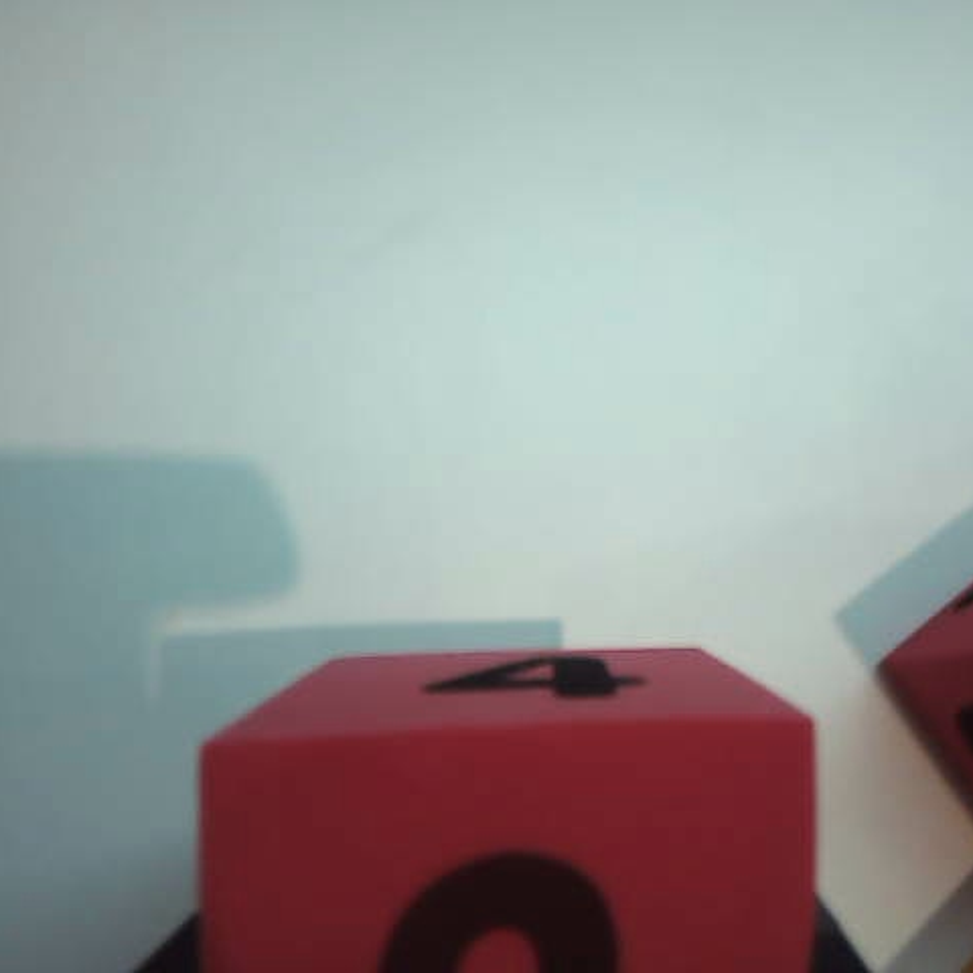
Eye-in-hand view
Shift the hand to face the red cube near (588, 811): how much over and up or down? 0.7 cm to the right, 1.9 cm up
